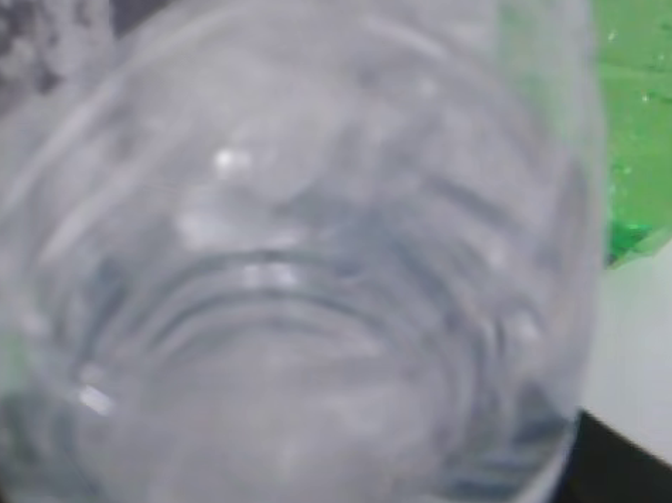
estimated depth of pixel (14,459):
3.0 inches.
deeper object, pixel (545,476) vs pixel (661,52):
Pixel (661,52).
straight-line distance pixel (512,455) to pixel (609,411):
3.5 inches.
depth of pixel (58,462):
3.0 inches.
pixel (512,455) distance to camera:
3.2 inches.
